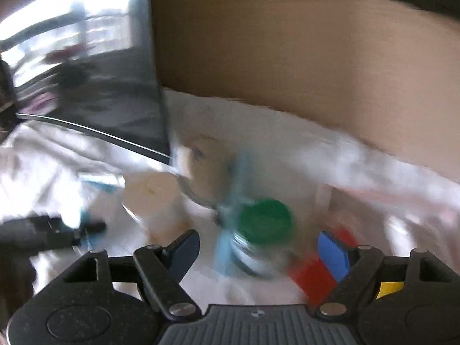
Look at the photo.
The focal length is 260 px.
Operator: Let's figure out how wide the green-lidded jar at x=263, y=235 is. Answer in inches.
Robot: 2.3
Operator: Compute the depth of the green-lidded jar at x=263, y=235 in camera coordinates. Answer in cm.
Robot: 25.6
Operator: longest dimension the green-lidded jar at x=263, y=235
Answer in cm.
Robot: 8.7
